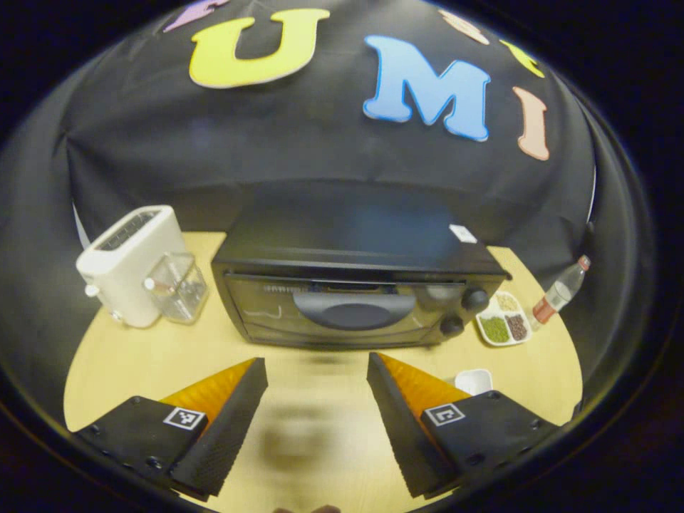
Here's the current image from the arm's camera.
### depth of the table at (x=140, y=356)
about 230 mm

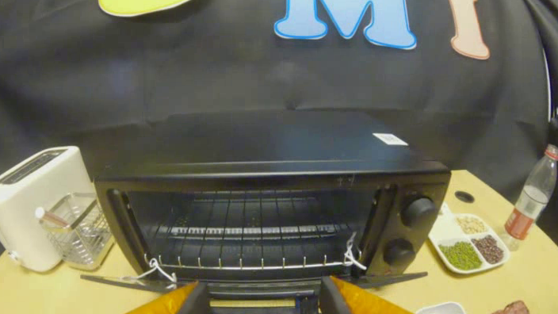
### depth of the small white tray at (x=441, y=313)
about 210 mm

